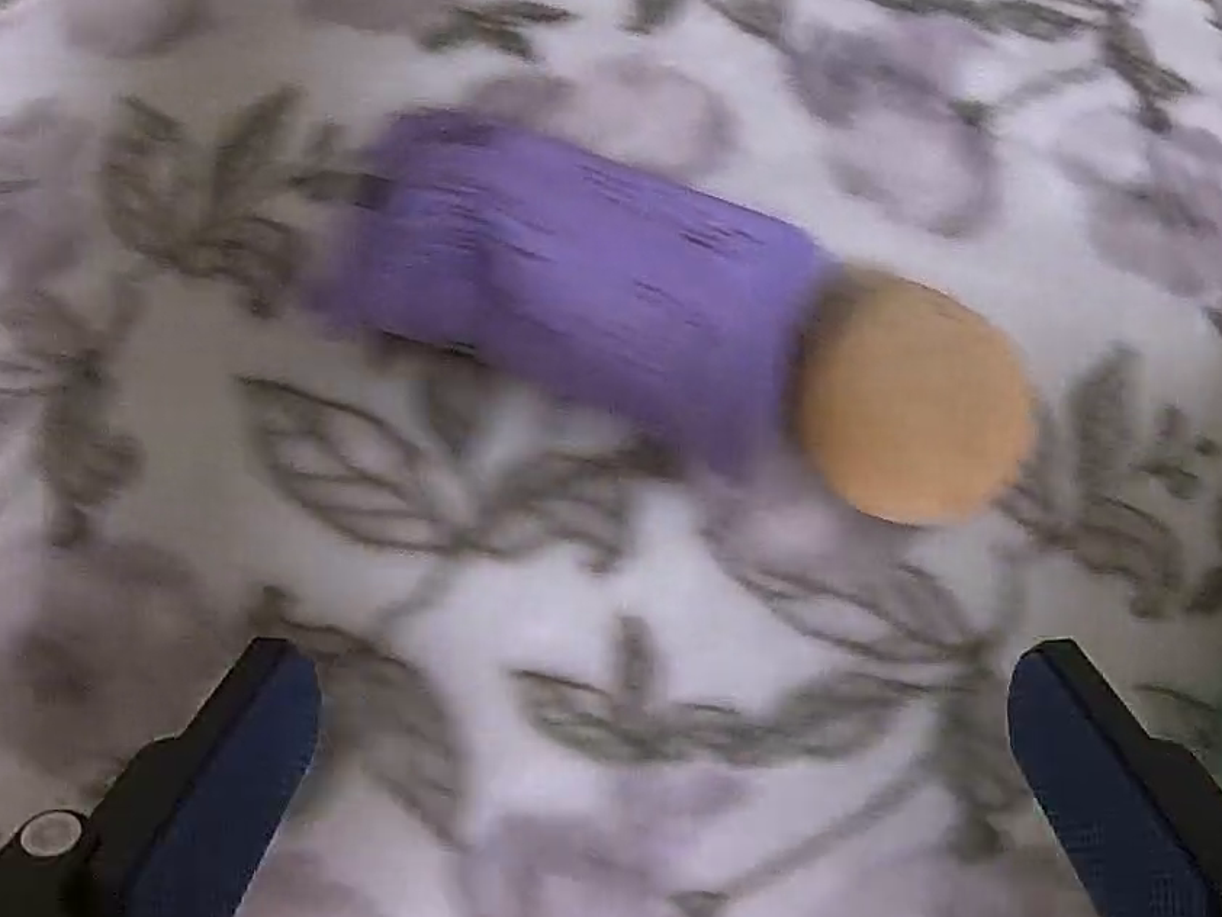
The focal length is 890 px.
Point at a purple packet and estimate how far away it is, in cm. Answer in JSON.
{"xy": [649, 299], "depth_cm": 16.1}
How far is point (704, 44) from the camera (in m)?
0.211
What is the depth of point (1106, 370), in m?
0.195
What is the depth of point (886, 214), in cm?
20.1
